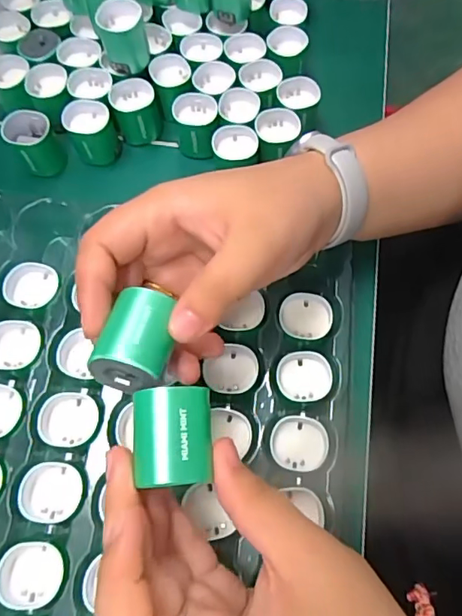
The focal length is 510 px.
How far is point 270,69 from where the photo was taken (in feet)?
1.19

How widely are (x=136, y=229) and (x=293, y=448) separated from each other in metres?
0.14

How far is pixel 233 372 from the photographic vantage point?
292 millimetres

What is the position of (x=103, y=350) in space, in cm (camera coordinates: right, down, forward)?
(-4.8, 1.6, 20.2)

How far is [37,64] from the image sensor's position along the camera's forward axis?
362 mm

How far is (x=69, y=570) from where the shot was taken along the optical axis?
248 mm

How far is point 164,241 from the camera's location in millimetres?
233

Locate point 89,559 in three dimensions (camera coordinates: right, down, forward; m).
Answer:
(-0.065, 0.118, 0.250)

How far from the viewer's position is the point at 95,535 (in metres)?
0.25

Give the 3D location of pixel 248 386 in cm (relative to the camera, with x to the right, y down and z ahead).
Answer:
(1.1, 4.2, 27.9)

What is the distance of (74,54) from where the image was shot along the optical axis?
37.7 centimetres

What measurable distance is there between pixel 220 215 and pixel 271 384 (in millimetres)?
102

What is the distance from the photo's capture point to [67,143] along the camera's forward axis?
1.193 feet

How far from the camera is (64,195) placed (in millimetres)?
372

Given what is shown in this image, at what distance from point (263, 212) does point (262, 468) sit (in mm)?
132

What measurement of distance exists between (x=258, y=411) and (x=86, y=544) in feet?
0.34
